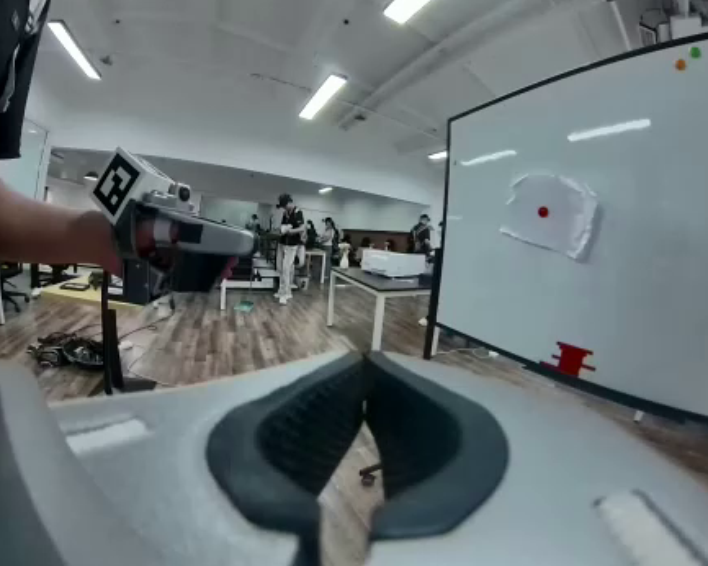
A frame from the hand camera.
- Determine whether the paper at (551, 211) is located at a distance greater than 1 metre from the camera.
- No.
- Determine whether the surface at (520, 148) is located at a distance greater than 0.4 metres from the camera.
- Yes.
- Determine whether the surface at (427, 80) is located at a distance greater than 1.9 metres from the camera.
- Yes.
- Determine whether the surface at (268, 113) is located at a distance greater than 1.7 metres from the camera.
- Yes.
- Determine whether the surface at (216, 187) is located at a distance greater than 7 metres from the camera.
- No.
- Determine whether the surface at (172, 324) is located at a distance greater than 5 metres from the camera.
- No.
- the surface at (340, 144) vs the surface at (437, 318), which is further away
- The surface at (340, 144).
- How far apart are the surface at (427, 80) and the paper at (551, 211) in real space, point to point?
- Roughly 3.52 metres.
